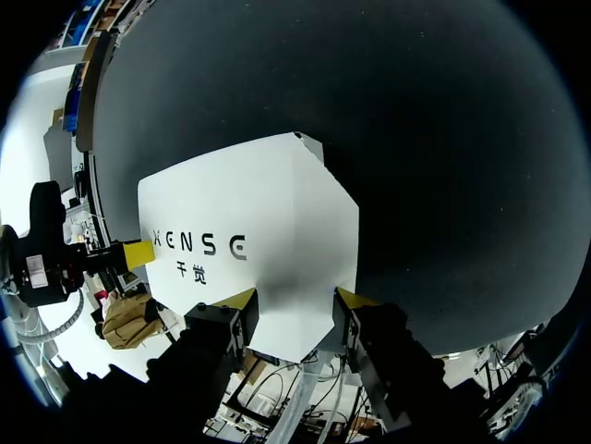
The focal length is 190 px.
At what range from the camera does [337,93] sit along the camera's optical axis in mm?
110

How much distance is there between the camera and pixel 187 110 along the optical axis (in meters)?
0.157

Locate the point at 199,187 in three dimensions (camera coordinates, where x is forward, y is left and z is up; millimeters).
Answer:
(125, 70, 25)

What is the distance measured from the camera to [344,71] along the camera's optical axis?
0.102m

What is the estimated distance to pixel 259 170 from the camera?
0.105 metres

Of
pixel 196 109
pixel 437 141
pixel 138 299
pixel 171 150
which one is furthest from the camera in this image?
pixel 138 299

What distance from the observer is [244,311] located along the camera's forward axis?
85 millimetres

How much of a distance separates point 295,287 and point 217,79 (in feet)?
0.621

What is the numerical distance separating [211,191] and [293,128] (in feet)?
0.238

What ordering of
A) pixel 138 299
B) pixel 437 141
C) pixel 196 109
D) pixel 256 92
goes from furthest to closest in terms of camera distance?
pixel 138 299 → pixel 196 109 → pixel 256 92 → pixel 437 141

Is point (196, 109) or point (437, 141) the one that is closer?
point (437, 141)

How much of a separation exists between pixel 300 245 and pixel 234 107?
0.128 metres

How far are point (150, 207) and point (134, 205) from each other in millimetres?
174

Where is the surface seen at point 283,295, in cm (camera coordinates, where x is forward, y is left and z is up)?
(10.9, 0.8, -4.3)

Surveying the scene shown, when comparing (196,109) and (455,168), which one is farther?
(196,109)

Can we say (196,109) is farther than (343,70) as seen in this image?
Yes

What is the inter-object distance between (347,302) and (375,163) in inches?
3.44

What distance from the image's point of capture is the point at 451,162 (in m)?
0.095

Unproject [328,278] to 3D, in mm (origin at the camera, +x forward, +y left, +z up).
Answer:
(112, -18, -34)

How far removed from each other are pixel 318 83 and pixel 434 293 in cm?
18.6

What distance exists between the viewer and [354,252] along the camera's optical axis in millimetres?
116

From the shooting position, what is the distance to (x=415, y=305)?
13.4 centimetres

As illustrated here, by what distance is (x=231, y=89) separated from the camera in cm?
13.4
